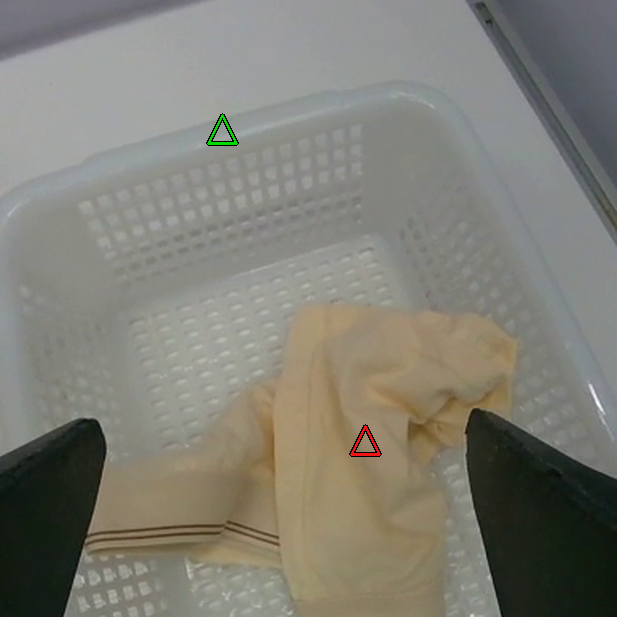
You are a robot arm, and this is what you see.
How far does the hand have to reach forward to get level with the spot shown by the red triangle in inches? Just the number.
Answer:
3.6
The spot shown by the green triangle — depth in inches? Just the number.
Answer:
13.1
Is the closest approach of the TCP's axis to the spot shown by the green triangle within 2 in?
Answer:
no
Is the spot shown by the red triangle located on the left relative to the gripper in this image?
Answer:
no
